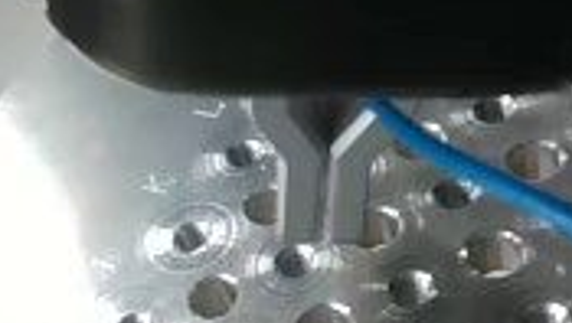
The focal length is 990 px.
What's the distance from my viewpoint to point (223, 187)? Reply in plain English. Point (223, 187) is at a depth of 177 millimeters.
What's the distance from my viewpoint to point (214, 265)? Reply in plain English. Point (214, 265) is at a depth of 165 millimeters.
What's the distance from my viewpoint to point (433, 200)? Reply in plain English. Point (433, 200) is at a depth of 164 millimeters.
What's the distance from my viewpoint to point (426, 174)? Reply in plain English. Point (426, 174) is at a depth of 168 millimeters.
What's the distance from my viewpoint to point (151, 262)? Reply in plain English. Point (151, 262) is at a depth of 169 millimeters.
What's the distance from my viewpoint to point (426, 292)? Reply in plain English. Point (426, 292) is at a depth of 153 millimeters.
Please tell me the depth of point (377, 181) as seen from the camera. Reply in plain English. Measured from the camera, point (377, 181) is 170 millimeters away.
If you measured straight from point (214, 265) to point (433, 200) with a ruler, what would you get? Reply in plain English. The straight-line distance between point (214, 265) and point (433, 200) is 38 millimeters.
